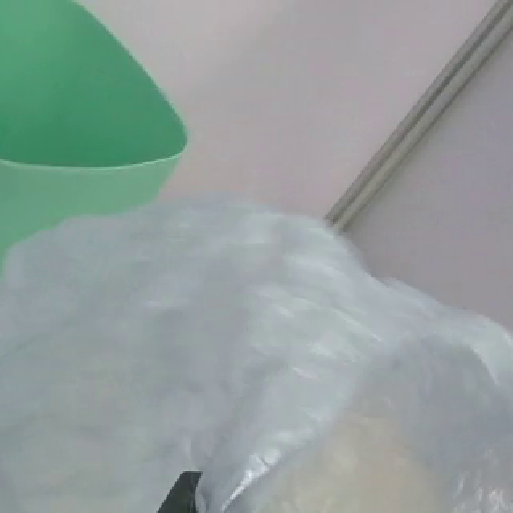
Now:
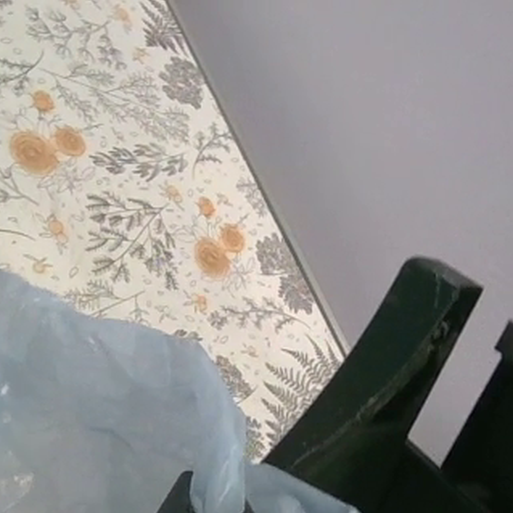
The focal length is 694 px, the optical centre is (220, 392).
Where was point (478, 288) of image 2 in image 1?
moved
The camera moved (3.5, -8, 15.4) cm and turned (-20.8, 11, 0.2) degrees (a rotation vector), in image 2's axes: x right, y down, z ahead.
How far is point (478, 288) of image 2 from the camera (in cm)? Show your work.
Same point in image 1: it moved, so can't triangulate
Depth ≈ 17.5 cm
